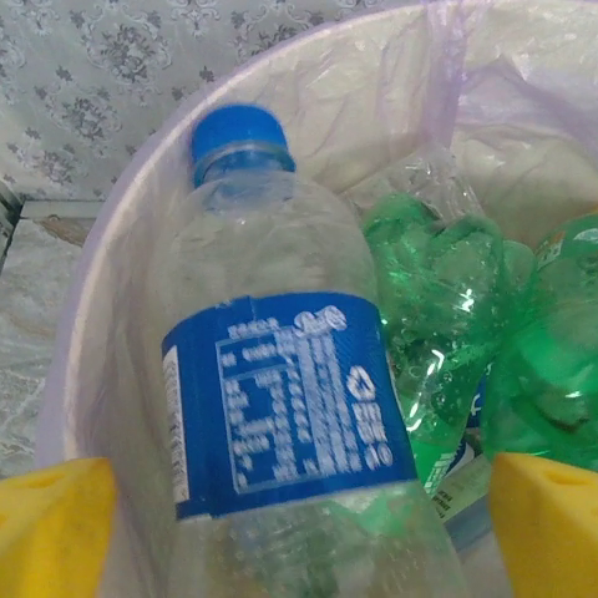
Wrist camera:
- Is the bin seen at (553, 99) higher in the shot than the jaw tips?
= yes
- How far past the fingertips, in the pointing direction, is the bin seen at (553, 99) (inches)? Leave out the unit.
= 6.1
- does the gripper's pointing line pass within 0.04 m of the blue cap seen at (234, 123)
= no
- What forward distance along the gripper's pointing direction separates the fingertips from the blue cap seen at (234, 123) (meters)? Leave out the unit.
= 0.090
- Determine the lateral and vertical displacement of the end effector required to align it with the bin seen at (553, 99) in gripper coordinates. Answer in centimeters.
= right: 10.7, then up: 6.0
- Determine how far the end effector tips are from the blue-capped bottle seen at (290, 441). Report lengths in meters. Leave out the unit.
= 0.008
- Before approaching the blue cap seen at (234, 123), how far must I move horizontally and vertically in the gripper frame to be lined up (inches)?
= left: 0.8, then up: 2.2
